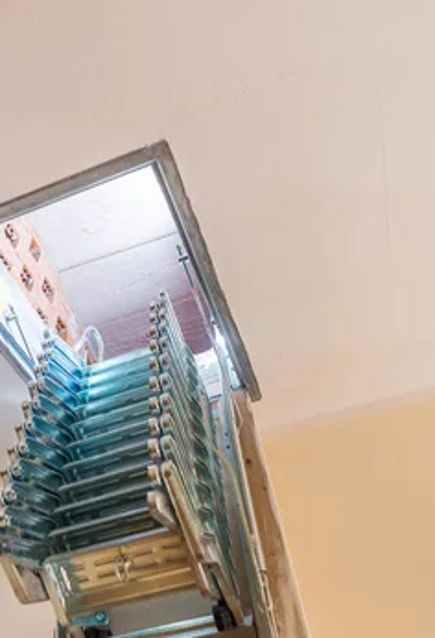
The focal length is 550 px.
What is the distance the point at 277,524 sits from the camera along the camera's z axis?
1.17 metres

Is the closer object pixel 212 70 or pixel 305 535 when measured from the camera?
pixel 212 70

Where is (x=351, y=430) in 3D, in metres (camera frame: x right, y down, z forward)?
(0.41, 0.35, 1.76)

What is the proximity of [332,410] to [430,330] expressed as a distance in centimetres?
39

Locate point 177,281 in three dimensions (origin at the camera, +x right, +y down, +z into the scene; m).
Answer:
(-0.13, -0.12, 1.73)

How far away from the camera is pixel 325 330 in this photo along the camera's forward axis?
155 centimetres

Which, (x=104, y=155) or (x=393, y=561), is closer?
(x=104, y=155)

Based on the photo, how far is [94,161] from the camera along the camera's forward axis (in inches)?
44.3

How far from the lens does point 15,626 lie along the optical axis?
5.00 feet

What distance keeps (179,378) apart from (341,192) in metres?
0.55

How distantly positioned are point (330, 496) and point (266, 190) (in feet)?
2.97

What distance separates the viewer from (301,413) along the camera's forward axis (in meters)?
1.77

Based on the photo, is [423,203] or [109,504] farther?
[423,203]

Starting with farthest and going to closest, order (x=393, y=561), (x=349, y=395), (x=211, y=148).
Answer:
(x=349, y=395) → (x=393, y=561) → (x=211, y=148)

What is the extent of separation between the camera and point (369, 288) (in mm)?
1469

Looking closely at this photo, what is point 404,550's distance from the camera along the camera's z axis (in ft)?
4.84

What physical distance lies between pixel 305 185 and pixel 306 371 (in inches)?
23.9

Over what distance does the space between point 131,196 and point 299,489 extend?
3.23 feet

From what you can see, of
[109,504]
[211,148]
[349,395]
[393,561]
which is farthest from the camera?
[349,395]

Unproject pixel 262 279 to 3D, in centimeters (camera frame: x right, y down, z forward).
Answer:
(11, -10, 139)

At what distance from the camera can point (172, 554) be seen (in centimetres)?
90

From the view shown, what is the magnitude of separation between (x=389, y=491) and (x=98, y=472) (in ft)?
3.01

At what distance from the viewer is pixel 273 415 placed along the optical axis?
1.76 meters
